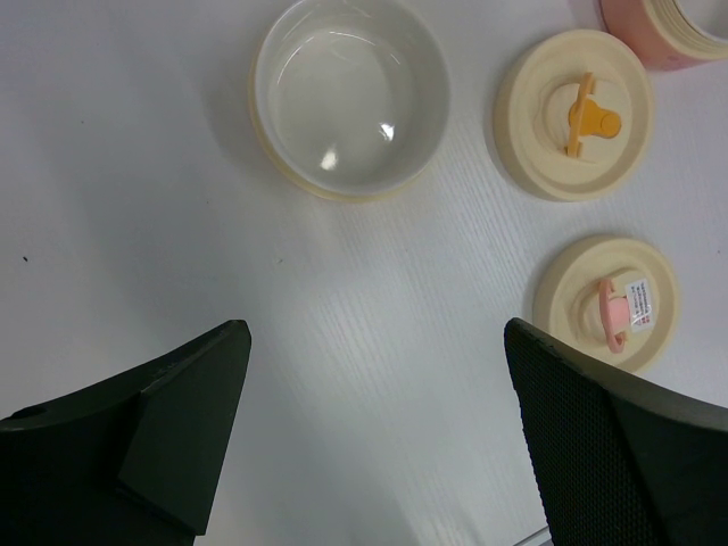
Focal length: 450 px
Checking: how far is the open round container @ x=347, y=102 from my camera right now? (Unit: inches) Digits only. 11.1
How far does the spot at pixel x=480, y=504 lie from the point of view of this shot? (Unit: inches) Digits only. 14.1
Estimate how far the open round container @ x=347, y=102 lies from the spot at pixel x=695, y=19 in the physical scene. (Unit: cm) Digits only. 26.8
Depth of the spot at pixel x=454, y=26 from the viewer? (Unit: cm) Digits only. 29.5
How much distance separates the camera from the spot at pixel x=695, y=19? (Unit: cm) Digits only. 32.3
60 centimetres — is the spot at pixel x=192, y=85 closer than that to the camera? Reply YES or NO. YES
